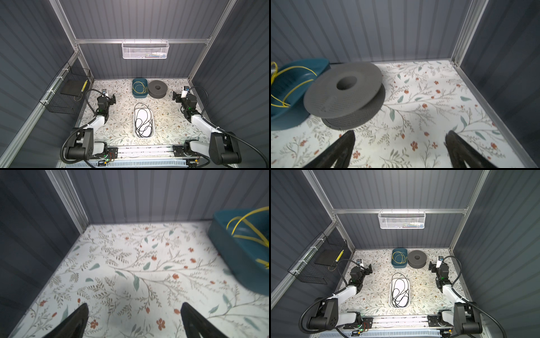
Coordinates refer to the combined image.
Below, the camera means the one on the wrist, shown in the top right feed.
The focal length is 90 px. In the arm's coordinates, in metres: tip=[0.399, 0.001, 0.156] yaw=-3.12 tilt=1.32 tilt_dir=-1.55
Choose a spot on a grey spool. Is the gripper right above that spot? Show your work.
Grey spool: pixel (344, 93)
Going straight down, the gripper lands at: (400, 166)
Gap right in the image ≈ -0.144 m
Gap up in the image ≈ 0.128 m
Image right, in the arm's axes = (cos(yaw), sin(yaw)) = (cos(-3.12), sin(-3.12)) = (-1.000, -0.022)
Image up, in the arm's axes = (-sin(yaw), cos(yaw)) = (0.022, -1.000)
Move = gap right · image right + gap up · image up = -0.144 · (-1.000, -0.022) + 0.128 · (0.022, -1.000) = (0.147, -0.125) m
Target = tip + move = (0.399, 0.001) + (0.147, -0.125) = (0.546, -0.124) m
Distance to move = √(0.147² + (-0.125)²) = 0.193 m
Lined up (within 0.02 m)? 0.193 ≥ 0.02, so no
